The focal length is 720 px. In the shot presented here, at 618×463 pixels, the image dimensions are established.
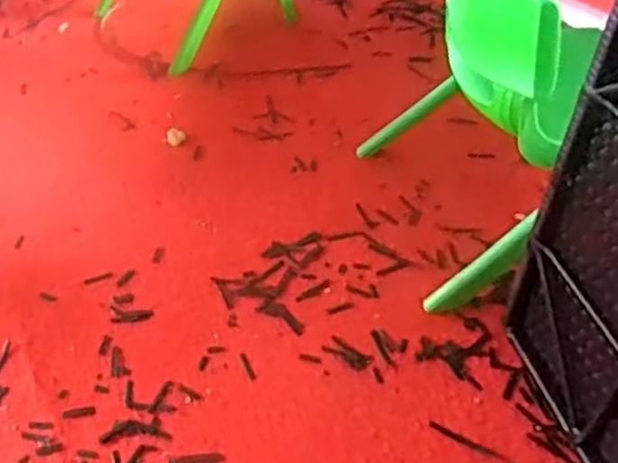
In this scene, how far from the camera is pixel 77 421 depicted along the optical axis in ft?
3.273

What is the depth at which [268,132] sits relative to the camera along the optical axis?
1.468 metres

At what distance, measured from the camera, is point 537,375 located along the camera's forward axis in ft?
3.677

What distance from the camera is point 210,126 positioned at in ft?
4.806

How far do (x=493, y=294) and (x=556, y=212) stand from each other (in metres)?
0.240

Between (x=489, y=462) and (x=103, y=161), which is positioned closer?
(x=489, y=462)

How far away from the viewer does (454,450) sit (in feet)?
3.360

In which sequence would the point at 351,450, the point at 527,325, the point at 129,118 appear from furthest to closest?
the point at 129,118, the point at 527,325, the point at 351,450

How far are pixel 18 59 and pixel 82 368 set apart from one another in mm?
879

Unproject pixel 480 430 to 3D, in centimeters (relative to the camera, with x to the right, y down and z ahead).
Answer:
(21.4, 25.9, 105.3)

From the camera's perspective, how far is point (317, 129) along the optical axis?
4.843 feet

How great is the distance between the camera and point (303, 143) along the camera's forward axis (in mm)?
1447

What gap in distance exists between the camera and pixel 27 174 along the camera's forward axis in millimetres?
1323

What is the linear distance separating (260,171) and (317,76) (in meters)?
0.335

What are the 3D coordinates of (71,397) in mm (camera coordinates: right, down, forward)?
(-343, 238, 1020)

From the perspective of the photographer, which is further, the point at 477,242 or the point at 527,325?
the point at 477,242

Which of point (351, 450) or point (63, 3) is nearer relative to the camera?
point (351, 450)

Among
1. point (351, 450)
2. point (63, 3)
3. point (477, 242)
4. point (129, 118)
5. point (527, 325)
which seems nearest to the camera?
point (351, 450)

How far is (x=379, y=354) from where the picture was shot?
1.114 metres

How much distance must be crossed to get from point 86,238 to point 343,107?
2.019 feet

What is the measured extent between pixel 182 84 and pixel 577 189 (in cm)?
90.2

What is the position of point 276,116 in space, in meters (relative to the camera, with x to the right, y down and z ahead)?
(-0.074, -0.242, 1.502)

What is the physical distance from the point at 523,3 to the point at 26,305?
0.838m
